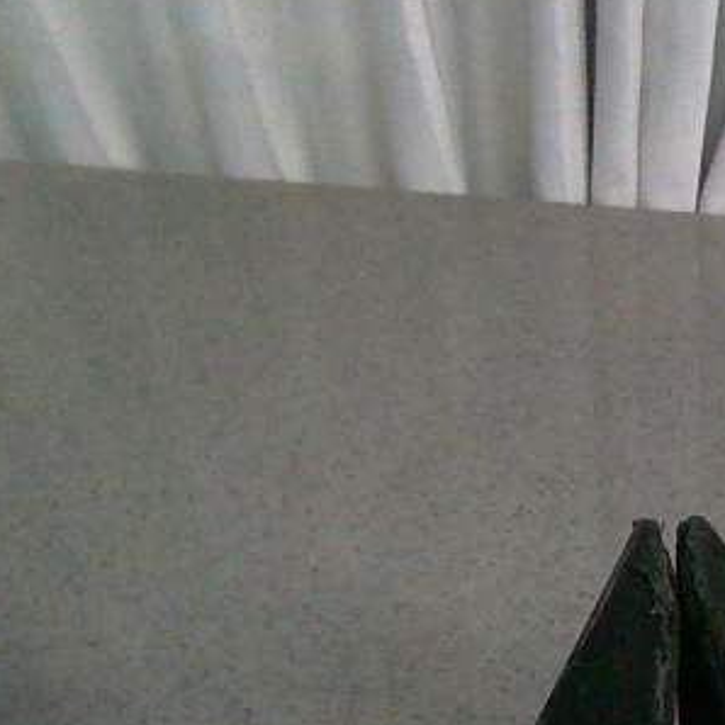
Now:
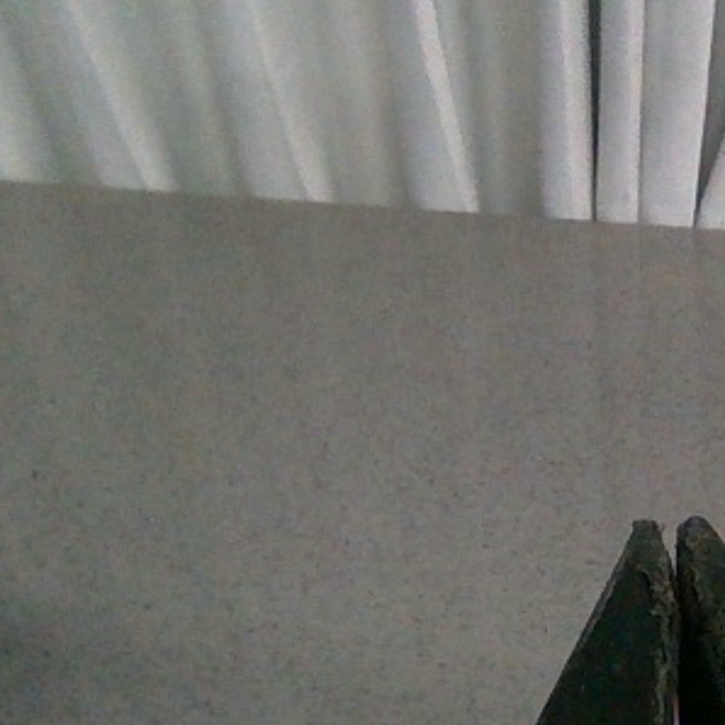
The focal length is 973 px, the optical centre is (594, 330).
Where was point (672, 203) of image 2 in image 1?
[673, 186]
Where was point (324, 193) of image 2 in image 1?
[301, 172]
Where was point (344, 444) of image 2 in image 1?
[316, 454]
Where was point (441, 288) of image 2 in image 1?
[425, 279]
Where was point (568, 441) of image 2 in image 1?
[560, 453]
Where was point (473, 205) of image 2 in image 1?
[460, 186]
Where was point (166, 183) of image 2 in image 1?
[134, 161]
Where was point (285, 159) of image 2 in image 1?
[260, 137]
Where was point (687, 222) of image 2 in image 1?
[689, 207]
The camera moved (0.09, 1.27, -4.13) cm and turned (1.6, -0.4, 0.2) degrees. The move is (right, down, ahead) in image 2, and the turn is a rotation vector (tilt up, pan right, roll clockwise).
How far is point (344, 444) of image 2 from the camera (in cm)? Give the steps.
In image 1: (316, 454)
Lens distortion: small
Corrected for the turn = (316, 454) rotated by (-1.6, 0.4, -0.2) degrees = (323, 482)
Parallax in y = 482 - 444 = 38 px
Pixels from centre = 482 - 330 = 152 px
Depth = (focal length * move down - pixels from centre * move ahead) / parallax = (973 * 1.27 - 152 * (-4.13)) / 38 = (1235.71 - (-627.76)) / 38 = 1863.47 / 38 = 49.0 cm
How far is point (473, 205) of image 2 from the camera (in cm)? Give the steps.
In image 1: (460, 186)
Lens distortion: small
Corrected for the turn = (460, 186) rotated by (-1.6, 0.4, -0.2) degrees = (467, 214)
Parallax in y = 214 - 205 = 9 px, too small to triangulate
Depth by eye ≈ 72.4 cm
